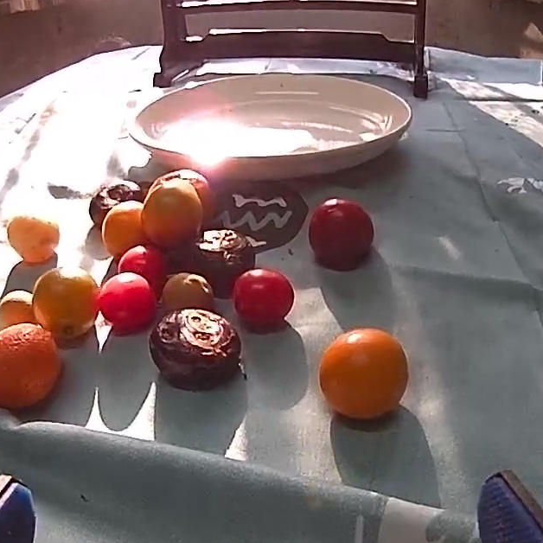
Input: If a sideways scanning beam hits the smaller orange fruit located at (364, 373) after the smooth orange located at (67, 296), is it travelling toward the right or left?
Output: Right
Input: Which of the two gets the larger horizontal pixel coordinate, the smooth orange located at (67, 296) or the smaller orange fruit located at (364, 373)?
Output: The smaller orange fruit
